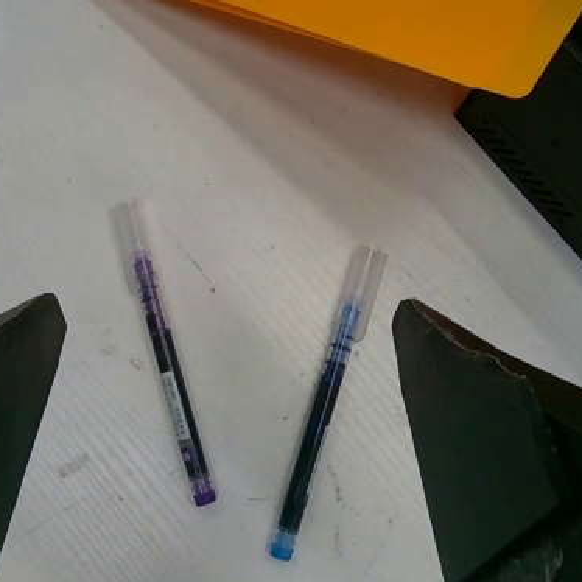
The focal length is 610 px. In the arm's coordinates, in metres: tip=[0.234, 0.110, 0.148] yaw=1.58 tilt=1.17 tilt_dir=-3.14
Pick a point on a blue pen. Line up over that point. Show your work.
Blue pen: at (368, 263)
Going straight down, the gripper lands at: (234, 365)
Gap right in the image ≈ 0.062 m
Gap up in the image ≈ 0.048 m
Image right, in the arm's axes = (cos(yaw), sin(yaw)) = (cos(1.58), sin(1.58)) = (-0.009, 1.000)
Image up, in the arm's axes = (-sin(yaw), cos(yaw)) = (-1.000, -0.009)
Move = gap right × image right + gap up × image up = 0.062 × (-0.009, 1.000) + 0.048 × (-1.000, -0.009) = (-0.049, 0.062) m
New position = tip + move = (0.234, 0.110) + (-0.049, 0.062) = (0.185, 0.172) m
Distance to move = √((-0.049)² + 0.062²) = 0.079 m
Lined up to begin with (within 0.02 m)? 0.079 ≥ 0.02, so no
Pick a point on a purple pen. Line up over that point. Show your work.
Purple pen: at (129, 213)
Going straight down, the gripper lands at: (234, 365)
Gap right in the image ≈ -0.052 m
Gap up in the image ≈ 0.071 m
Image right, in the arm's axes = (cos(yaw), sin(yaw)) = (cos(1.58), sin(1.58)) = (-0.009, 1.000)
Image up, in the arm's axes = (-sin(yaw), cos(yaw)) = (-1.000, -0.009)
Move = gap right × image right + gap up × image up = -0.052 × (-0.009, 1.000) + 0.071 × (-1.000, -0.009) = (-0.071, -0.053) m
New position = tip + move = (0.234, 0.110) + (-0.071, -0.053) = (0.163, 0.057) m
Distance to move = √((-0.071)² + (-0.053)²) = 0.089 m
Lined up to begin with (within 0.02 m)? 0.089 ≥ 0.02, so no
